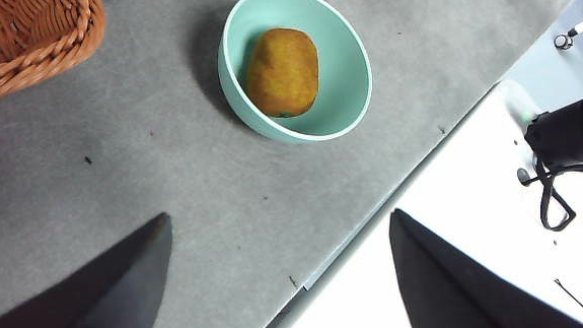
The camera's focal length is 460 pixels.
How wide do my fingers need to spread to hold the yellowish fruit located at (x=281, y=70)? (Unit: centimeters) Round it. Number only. 5
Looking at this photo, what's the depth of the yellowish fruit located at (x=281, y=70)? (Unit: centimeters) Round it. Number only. 33
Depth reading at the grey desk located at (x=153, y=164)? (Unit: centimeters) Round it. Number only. 30
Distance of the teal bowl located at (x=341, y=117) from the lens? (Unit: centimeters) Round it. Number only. 35
